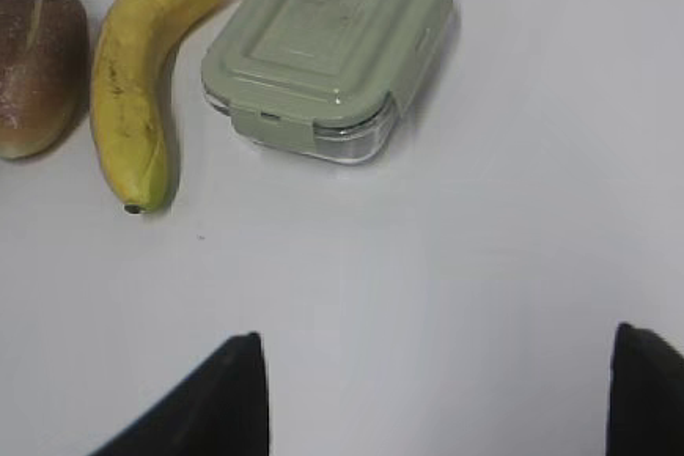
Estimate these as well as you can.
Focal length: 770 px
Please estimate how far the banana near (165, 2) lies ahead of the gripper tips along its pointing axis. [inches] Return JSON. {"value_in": 15.1}
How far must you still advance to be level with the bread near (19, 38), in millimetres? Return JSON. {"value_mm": 327}
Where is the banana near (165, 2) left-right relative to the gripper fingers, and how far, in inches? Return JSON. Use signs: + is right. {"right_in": -6.1}
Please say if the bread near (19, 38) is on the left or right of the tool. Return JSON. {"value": "left"}
